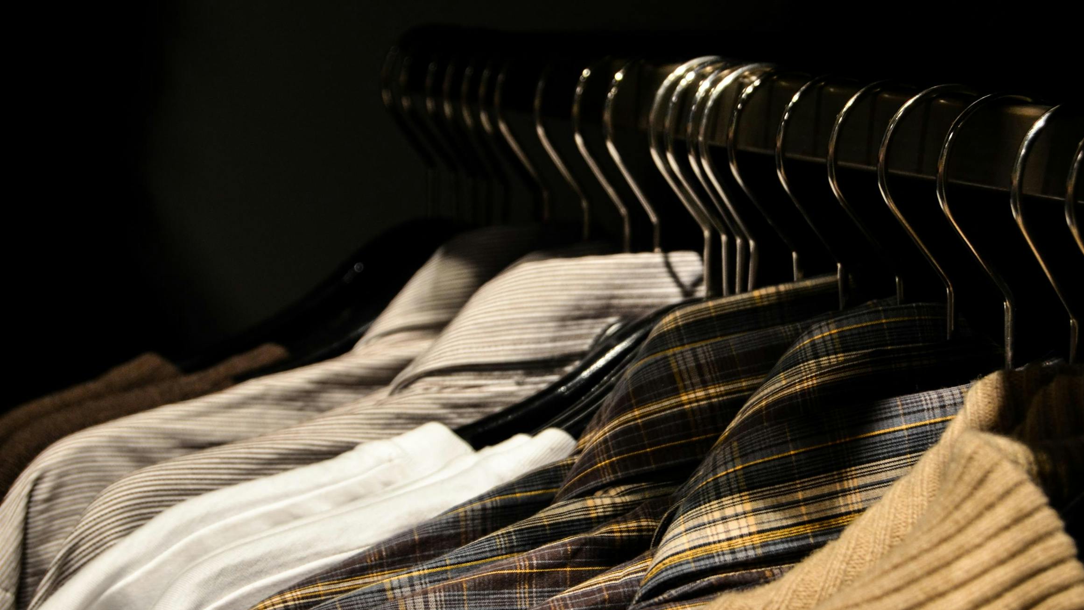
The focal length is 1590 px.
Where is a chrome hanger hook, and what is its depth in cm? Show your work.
Position in the image: (959, 230)
Edges: (963, 108), (1006, 366)
Span in pixels = √((1006 - 963)² + (366 - 108)²) = 262 px
Actual span ≈ 11.0 cm
Distance from the camera = focal length × actual span / span in pixels = 1590 × 11.0 / 262 = 66.8 cm
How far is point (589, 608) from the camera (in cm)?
66.6
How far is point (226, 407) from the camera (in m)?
0.935
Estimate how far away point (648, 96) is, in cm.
88.3
